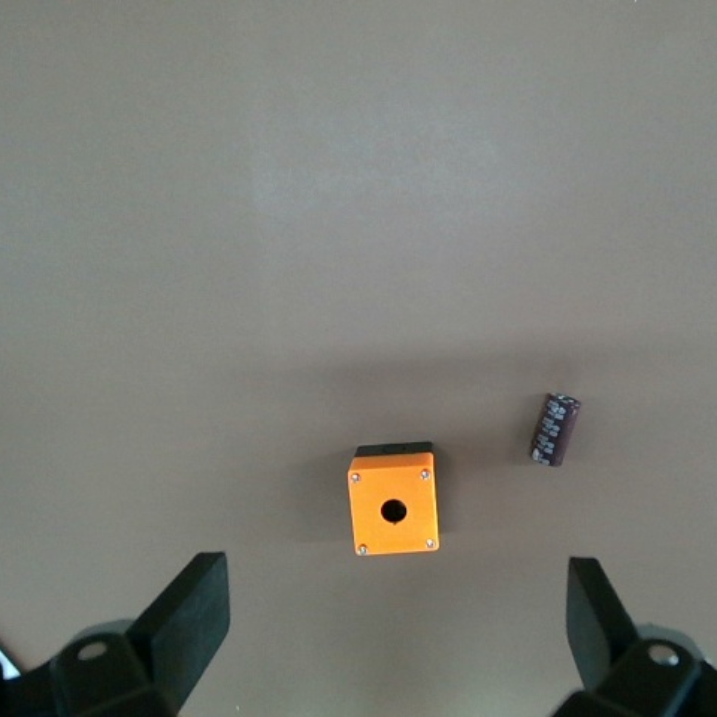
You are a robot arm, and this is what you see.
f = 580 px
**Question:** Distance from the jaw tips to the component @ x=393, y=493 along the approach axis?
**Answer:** It's 31 centimetres.

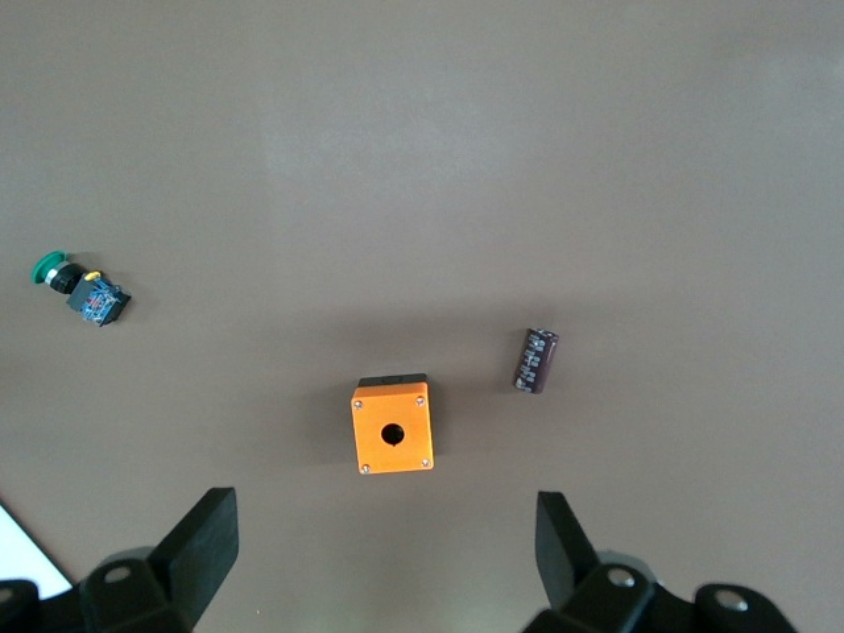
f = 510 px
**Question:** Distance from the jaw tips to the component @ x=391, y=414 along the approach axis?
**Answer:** It's 31 centimetres.

